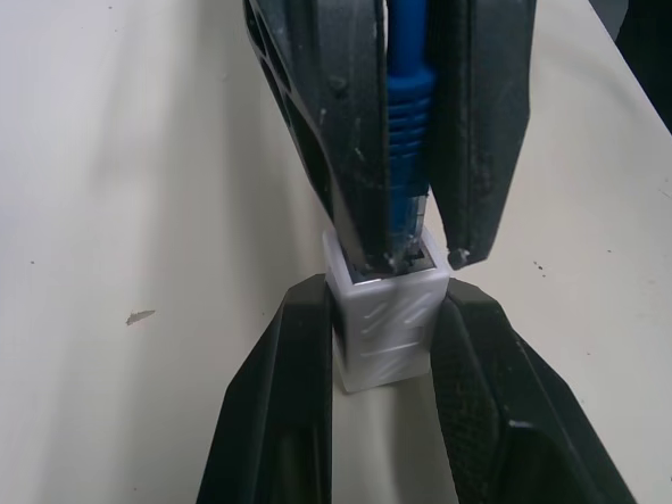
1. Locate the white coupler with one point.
(387, 320)
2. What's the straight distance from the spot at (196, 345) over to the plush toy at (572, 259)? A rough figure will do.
not in frame
